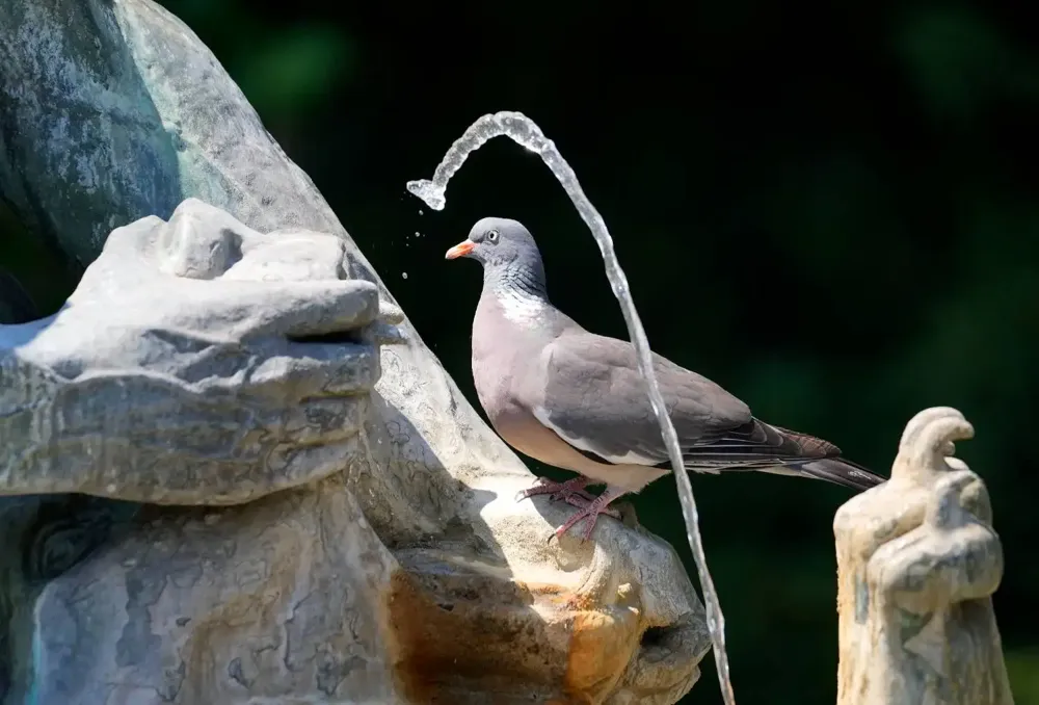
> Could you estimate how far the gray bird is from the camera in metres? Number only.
2.2
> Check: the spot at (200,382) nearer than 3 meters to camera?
yes
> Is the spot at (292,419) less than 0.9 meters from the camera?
no
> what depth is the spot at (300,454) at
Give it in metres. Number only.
1.9
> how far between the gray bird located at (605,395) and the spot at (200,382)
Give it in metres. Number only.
0.5
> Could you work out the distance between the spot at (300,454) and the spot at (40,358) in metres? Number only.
0.2
